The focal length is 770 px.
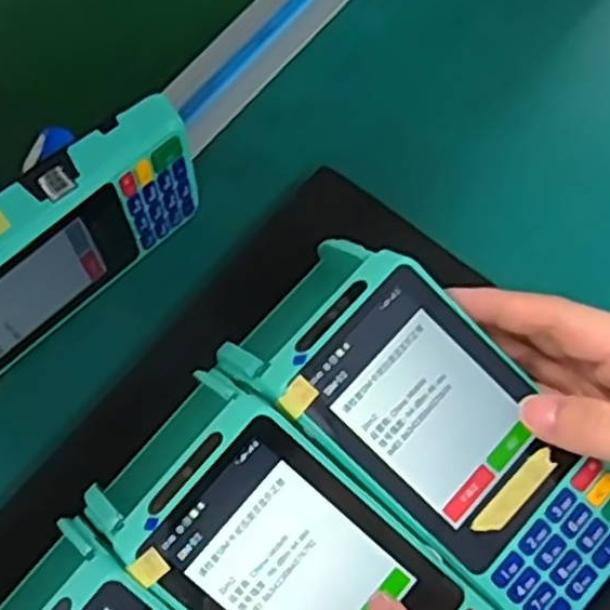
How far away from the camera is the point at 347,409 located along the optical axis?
0.927ft

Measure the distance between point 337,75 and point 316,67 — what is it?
12 mm

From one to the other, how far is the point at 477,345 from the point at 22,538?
213mm

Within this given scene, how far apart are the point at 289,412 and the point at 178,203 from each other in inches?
5.27

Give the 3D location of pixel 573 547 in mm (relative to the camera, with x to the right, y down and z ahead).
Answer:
(101, 92, 287)

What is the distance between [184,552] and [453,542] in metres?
0.10

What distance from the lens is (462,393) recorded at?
29.2 cm

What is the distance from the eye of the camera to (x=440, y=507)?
282mm

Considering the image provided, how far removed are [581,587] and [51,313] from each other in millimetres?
251

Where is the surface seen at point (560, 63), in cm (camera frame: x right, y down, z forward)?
(13.5, -12.6, 43.7)

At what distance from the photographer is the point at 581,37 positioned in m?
0.44

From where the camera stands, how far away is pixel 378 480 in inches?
11.00

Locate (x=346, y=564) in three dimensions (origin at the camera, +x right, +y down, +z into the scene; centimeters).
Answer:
(1.5, 9.2, 26.8)

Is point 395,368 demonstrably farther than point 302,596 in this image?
Yes

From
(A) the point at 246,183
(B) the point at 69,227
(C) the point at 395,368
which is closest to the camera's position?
(C) the point at 395,368

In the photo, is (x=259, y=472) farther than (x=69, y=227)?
No

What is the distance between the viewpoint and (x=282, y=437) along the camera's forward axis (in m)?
0.27

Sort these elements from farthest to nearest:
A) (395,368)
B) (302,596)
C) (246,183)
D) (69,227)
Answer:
(246,183) → (69,227) → (395,368) → (302,596)

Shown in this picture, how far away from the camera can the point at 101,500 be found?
0.943 feet

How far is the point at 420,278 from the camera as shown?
0.974 ft

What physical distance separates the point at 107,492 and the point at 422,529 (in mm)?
120

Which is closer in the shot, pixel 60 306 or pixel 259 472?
pixel 259 472

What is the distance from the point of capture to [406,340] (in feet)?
0.96
